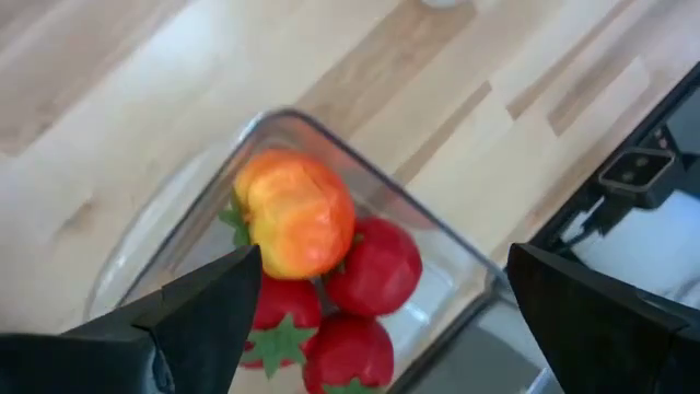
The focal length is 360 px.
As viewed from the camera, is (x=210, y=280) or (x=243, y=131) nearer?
(x=210, y=280)

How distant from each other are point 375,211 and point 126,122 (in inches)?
7.29

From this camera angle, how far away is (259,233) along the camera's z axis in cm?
18.5

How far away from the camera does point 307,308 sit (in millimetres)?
216

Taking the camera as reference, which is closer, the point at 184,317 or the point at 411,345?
the point at 184,317

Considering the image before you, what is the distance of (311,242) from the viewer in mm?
185

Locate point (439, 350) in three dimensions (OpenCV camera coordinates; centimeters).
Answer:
(7.7, 13.5, 31.7)

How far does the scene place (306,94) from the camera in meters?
0.254

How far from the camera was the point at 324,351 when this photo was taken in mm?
233

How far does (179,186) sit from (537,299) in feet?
0.749

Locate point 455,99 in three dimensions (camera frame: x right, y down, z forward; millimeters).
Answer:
(83, -82, 287)

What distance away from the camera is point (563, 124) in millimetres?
322

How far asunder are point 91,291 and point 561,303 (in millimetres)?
280

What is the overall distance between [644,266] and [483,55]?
0.309 metres

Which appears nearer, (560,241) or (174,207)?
(174,207)

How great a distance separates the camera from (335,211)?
0.621 feet

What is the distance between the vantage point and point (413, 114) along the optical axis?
0.280 metres

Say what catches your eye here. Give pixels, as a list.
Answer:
- clear plastic rectangular tub (438, 234)
